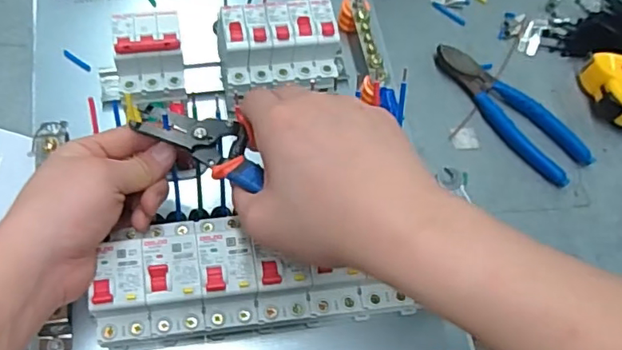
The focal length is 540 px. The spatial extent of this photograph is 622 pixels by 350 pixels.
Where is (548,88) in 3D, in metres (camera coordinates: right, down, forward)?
(0.221, -0.082, 0.565)

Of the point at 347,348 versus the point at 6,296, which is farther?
the point at 347,348

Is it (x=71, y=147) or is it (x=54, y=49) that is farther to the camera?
(x=54, y=49)

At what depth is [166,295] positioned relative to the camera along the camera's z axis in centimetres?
32.8

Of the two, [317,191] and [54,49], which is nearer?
[317,191]

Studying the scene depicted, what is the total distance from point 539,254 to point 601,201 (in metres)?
0.286

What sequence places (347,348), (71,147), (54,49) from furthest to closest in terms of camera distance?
1. (54,49)
2. (347,348)
3. (71,147)

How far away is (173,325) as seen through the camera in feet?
1.124

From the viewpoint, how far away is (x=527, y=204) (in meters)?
0.505

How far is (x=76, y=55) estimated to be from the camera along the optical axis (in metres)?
0.466

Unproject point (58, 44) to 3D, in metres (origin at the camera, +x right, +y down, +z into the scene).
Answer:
(-0.233, -0.120, 0.468)

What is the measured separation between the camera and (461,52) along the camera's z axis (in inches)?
21.61

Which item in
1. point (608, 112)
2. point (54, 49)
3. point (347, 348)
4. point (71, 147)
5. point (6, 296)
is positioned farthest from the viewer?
point (608, 112)

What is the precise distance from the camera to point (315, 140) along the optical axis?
0.298 m

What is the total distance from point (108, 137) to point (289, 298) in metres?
0.164

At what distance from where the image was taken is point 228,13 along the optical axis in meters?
0.427

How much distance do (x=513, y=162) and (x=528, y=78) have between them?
98 millimetres

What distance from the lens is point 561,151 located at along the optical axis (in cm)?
53.2

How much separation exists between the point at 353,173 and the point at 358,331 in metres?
0.167

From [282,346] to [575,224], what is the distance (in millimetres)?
280

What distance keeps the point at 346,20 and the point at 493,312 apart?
0.329m

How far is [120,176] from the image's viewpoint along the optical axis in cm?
32.4

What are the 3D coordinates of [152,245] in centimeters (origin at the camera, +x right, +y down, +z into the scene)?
(-10.5, 4.6, 34.0)
